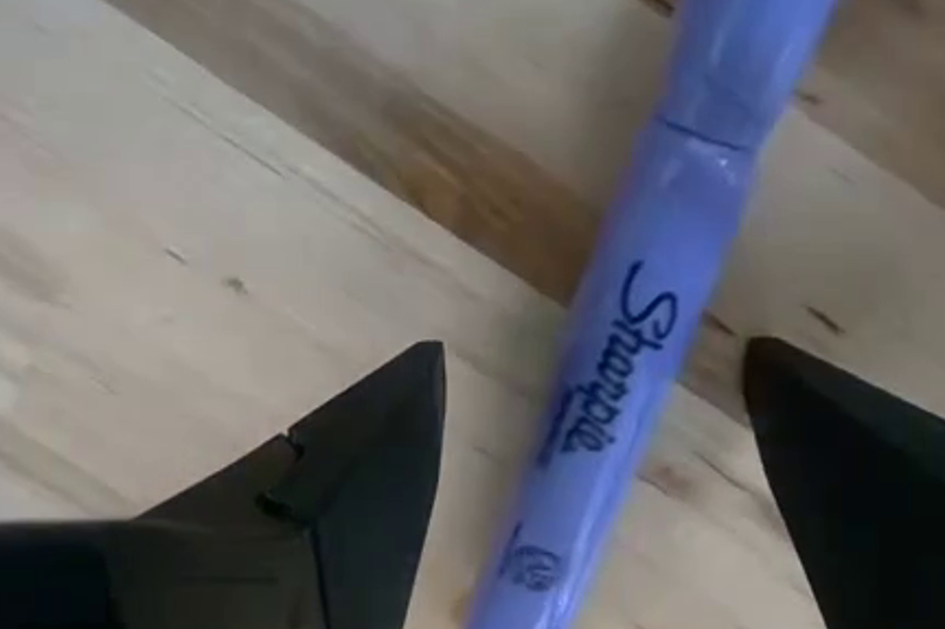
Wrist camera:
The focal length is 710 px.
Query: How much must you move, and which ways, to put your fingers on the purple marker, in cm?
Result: The purple marker is 0.3 cm right, 1.8 cm up and 1.3 cm back.
